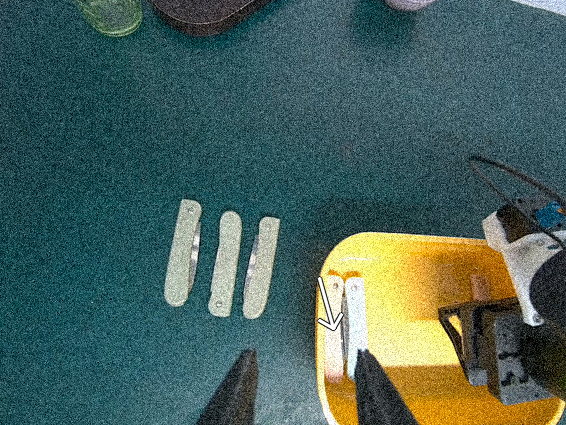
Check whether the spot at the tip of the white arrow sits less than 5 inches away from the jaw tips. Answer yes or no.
no

